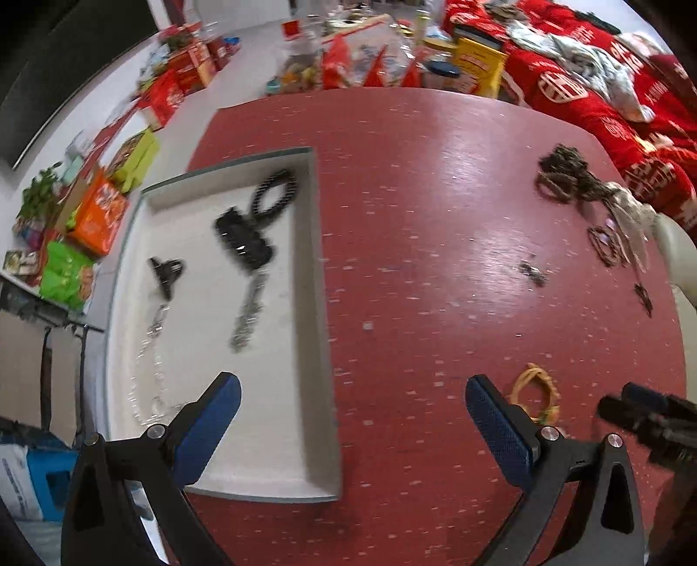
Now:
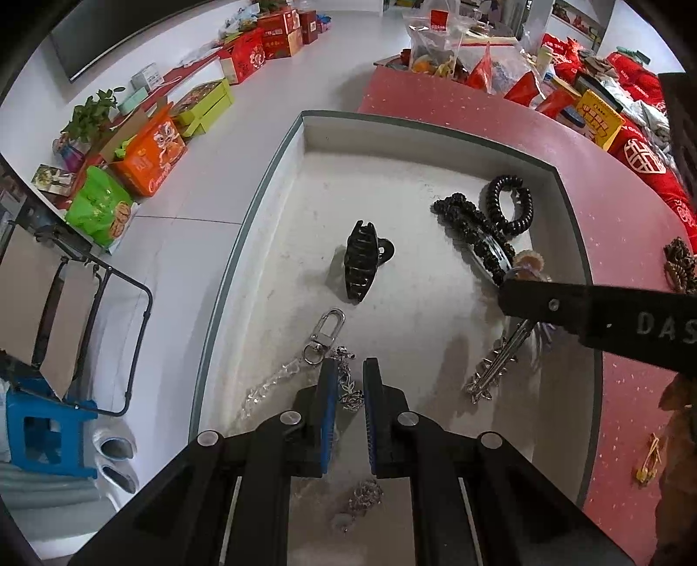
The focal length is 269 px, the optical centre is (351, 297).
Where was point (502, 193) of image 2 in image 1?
[271, 189]
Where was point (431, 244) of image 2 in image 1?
[211, 250]
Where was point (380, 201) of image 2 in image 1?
[187, 233]
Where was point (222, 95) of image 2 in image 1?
[148, 144]
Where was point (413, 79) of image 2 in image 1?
[241, 112]
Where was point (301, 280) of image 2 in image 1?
[150, 294]
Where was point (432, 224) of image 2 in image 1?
[214, 236]
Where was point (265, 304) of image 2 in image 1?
[137, 312]
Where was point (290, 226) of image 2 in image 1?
[146, 265]
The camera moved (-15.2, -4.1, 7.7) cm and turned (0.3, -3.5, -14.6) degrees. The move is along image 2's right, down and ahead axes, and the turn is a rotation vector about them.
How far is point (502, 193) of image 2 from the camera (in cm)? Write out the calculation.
Same point in image 1: (271, 189)
Lens distortion: too large to triangulate
Estimated depth ≈ 17.8 cm
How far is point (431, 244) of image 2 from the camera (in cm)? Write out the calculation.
Same point in image 1: (211, 250)
Lens distortion: too large to triangulate
Estimated depth ≈ 15.9 cm
